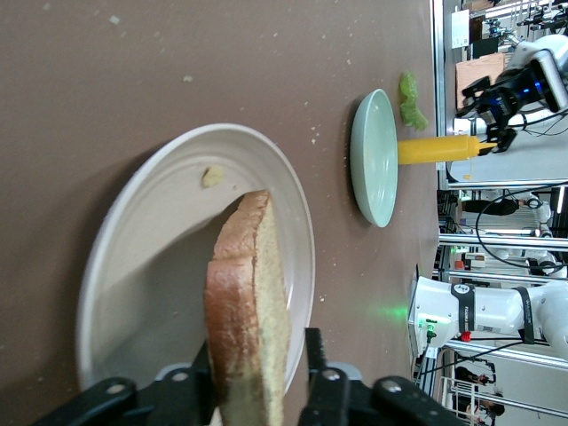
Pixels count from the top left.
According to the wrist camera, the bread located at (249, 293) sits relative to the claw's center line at 3.9 centimeters up.
